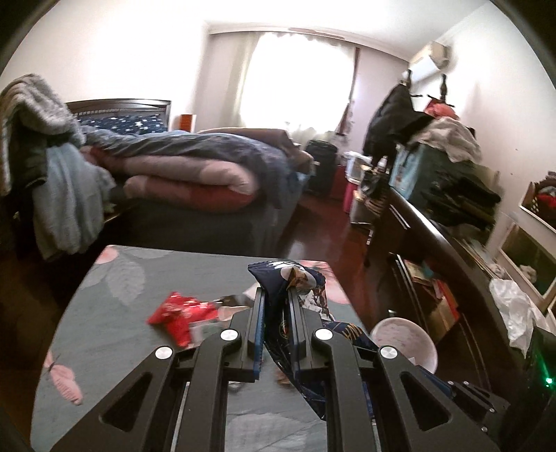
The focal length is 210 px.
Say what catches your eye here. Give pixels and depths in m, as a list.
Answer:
- floral table [156,268]: 0.399 m
- dark blue snack wrapper [278,278]: 0.115 m

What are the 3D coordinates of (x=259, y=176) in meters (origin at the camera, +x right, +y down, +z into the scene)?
(-0.045, -0.188, 0.624)

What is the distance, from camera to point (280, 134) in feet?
2.33

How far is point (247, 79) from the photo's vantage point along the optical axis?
253.1 centimetres

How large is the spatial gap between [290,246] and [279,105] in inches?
88.29

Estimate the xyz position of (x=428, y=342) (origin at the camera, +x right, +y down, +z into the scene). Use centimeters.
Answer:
(42.9, 28.9, 42.4)

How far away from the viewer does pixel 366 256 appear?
155.4 centimetres

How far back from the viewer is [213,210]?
2.109 ft

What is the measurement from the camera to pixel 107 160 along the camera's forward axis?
0.70 metres

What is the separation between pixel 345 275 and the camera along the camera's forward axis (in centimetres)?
141.9

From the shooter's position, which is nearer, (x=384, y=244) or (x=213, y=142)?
(x=213, y=142)

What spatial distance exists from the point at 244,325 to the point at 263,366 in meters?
0.24

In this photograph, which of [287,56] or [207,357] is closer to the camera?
[207,357]

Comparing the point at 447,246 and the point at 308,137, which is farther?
the point at 308,137

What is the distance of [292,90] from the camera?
251.4cm

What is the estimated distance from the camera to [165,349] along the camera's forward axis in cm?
6.3

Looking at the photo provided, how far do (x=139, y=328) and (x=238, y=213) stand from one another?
0.47m

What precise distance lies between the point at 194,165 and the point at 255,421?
2.185 feet
